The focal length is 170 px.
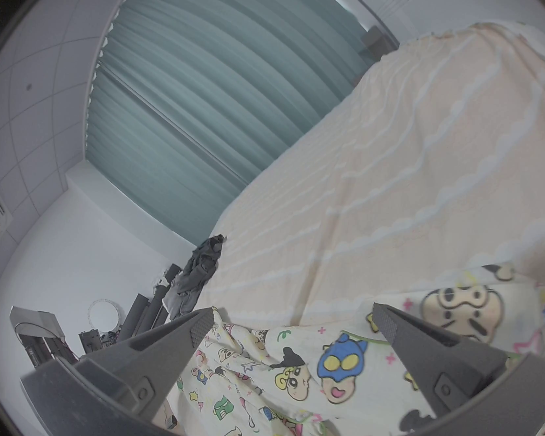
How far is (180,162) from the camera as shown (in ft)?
5.549

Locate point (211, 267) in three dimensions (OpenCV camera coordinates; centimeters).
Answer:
(-25.5, 20.3, 67.7)

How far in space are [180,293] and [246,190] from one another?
92.7cm

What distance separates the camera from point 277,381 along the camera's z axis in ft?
0.478

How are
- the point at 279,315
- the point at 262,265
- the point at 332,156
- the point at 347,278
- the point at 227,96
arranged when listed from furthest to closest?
the point at 227,96 > the point at 332,156 > the point at 262,265 > the point at 279,315 > the point at 347,278

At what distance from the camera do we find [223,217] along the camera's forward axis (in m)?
1.542

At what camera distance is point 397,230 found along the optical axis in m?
0.159

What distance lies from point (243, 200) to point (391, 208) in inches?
41.40

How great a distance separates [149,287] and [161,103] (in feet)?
7.729

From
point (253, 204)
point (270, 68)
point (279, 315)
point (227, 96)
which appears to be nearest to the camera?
point (279, 315)

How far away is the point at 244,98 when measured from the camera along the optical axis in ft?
4.087

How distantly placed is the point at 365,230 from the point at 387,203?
1.85 inches

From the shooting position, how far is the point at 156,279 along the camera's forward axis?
2197 millimetres

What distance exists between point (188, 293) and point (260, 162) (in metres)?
1.302

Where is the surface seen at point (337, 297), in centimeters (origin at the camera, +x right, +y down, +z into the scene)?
(7.1, 8.8, 16.7)

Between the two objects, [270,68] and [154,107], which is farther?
[154,107]

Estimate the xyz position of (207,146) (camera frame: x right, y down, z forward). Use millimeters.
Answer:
(-645, -702, 1568)

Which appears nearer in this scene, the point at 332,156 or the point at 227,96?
the point at 332,156

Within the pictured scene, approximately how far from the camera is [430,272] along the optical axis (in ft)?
0.338

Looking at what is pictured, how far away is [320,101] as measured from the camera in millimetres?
1158

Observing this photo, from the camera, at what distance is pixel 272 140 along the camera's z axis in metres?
1.442

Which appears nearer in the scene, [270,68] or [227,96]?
[270,68]

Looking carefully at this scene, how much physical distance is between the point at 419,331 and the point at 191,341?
0.333ft
